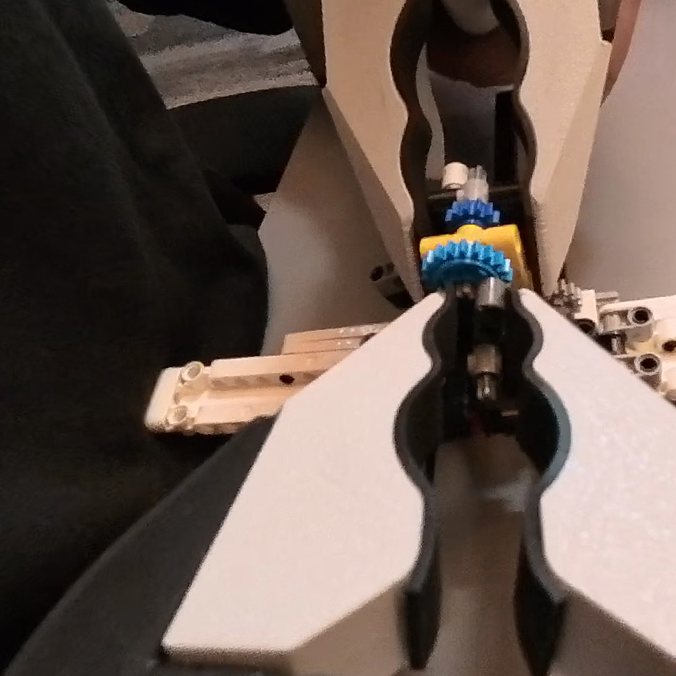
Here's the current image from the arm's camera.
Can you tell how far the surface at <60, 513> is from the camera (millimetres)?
Approximately 182 millimetres.

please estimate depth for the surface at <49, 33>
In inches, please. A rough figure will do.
8 inches.

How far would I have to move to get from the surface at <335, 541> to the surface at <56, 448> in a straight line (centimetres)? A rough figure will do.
Around 13 centimetres.

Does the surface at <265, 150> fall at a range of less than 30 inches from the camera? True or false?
true

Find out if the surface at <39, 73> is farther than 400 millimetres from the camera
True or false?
false

